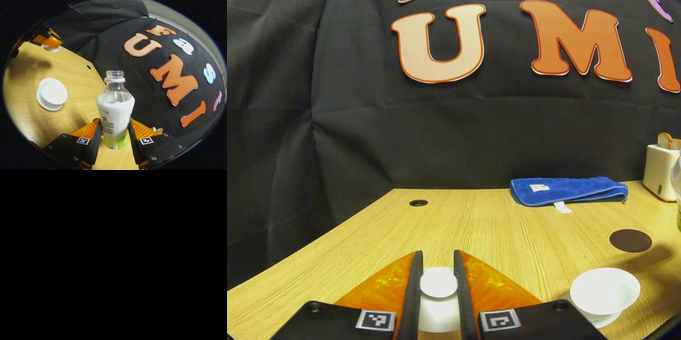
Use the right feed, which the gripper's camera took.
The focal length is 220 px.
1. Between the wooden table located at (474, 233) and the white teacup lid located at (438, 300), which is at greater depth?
Farther: the wooden table
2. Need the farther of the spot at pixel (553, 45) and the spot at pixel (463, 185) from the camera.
Looks like the spot at pixel (463, 185).
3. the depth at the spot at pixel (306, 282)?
The spot at pixel (306, 282) sits about 22.8 cm away.
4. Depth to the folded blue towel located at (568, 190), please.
57.1 cm, roughly.
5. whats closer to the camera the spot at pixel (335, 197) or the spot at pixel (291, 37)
The spot at pixel (291, 37) is in front.
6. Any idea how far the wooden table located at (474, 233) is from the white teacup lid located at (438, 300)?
My estimate is 36.4 cm.
